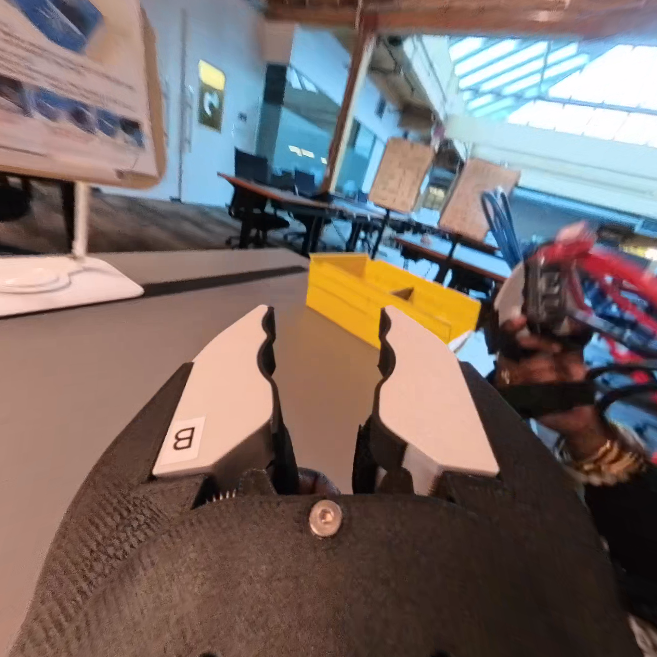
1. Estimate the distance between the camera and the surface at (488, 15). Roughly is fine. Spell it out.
Three hundred seven centimetres.
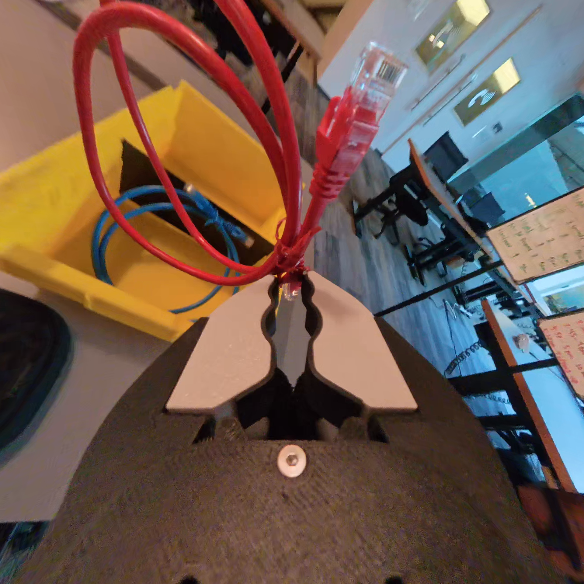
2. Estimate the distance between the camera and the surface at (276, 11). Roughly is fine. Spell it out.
One hundred eighteen centimetres.
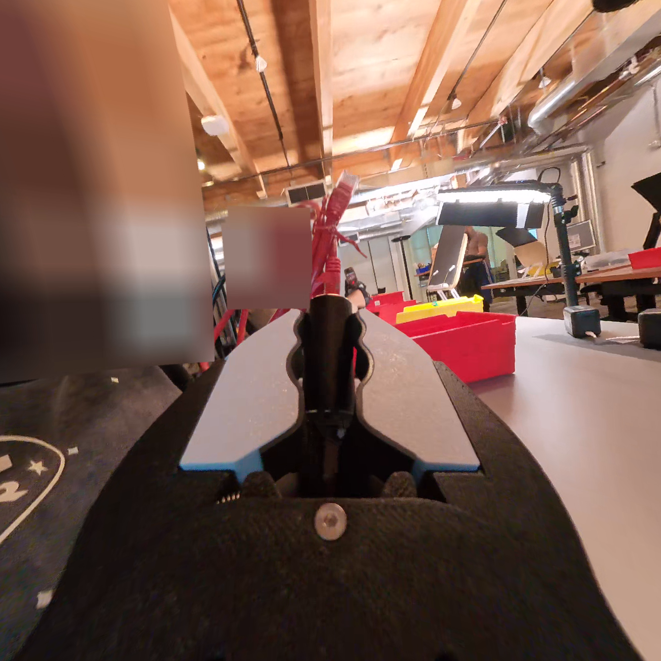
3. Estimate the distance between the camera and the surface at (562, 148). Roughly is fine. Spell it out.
Four hundred forty-four centimetres.
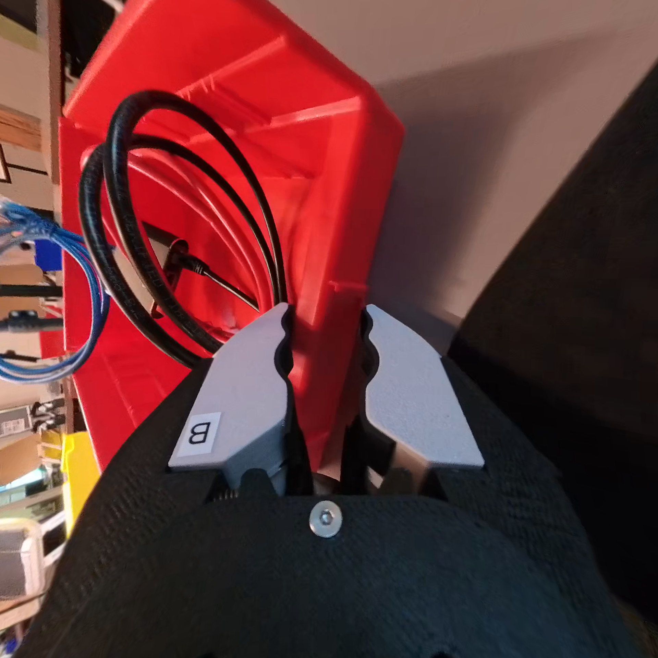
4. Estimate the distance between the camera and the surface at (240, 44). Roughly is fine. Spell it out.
Nine centimetres.
